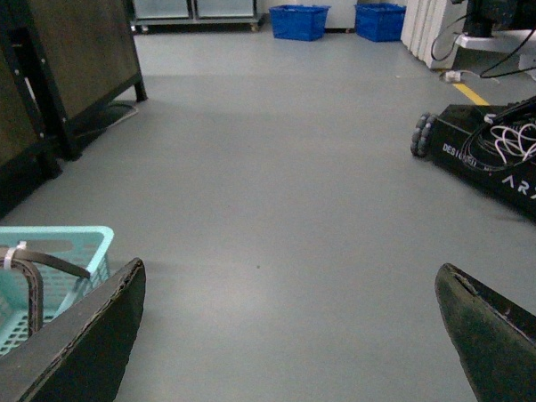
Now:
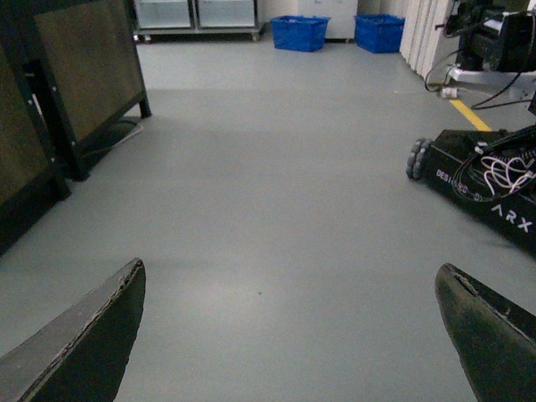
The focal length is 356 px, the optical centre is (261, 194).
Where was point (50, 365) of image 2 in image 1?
on the gripper
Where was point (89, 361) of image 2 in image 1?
on the gripper
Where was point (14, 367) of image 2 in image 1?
on the gripper
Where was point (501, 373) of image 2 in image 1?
on the gripper
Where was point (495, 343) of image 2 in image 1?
on the gripper
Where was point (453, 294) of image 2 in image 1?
on the gripper
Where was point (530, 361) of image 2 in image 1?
on the gripper
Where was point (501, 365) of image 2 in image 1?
on the gripper
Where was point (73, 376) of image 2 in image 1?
on the gripper
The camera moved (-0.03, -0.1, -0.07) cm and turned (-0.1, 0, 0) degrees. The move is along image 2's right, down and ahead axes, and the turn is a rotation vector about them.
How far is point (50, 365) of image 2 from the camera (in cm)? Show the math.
In image 1: it moves with the camera, so can't triangulate
Depth ≈ 6.2 cm
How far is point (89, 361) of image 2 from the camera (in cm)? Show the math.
In image 1: it moves with the camera, so can't triangulate
Depth ≈ 7.2 cm
